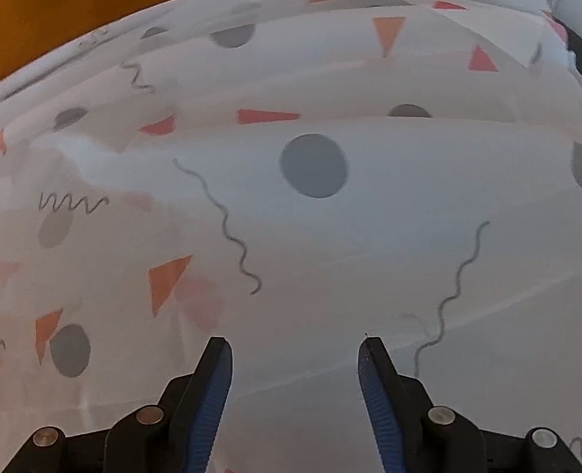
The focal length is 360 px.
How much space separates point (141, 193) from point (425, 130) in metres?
0.16

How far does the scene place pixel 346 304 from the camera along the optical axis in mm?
157

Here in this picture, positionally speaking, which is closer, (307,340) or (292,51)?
(307,340)

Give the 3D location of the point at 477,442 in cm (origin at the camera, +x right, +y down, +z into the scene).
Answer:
(4.0, 4.4, 6.1)

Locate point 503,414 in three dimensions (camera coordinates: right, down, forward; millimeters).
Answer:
(94, 78, 125)

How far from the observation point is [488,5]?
21.1 cm

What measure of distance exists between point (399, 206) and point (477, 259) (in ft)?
0.15

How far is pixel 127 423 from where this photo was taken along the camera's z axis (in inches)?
2.70

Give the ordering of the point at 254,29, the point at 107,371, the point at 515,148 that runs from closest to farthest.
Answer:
1. the point at 515,148
2. the point at 107,371
3. the point at 254,29

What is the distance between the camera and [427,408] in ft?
0.25

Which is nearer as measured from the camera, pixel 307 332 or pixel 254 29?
pixel 307 332

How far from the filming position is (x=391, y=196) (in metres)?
0.16

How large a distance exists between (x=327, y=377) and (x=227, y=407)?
46mm

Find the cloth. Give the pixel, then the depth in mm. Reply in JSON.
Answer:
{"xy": [420, 205], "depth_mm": 157}

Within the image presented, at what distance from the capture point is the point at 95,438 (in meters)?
0.07

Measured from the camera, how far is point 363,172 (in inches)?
6.19

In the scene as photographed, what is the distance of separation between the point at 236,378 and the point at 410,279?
0.09m

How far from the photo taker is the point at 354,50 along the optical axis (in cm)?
21.6
